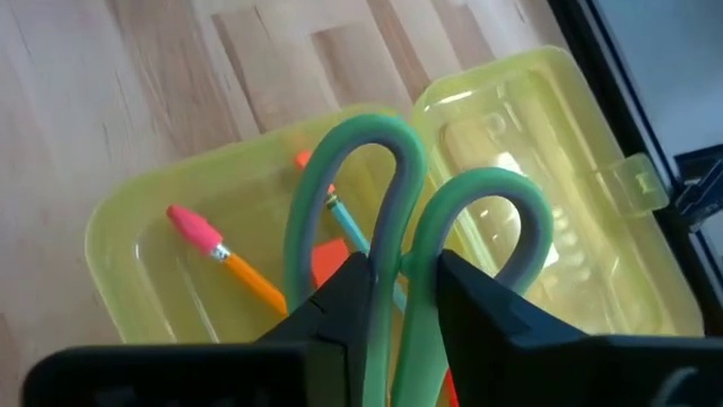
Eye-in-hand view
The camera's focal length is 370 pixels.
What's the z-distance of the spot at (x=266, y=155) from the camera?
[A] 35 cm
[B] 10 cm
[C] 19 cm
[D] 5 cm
[C] 19 cm
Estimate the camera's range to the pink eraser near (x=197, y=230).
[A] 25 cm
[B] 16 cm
[B] 16 cm
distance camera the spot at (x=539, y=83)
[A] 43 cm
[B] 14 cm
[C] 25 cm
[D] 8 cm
[C] 25 cm
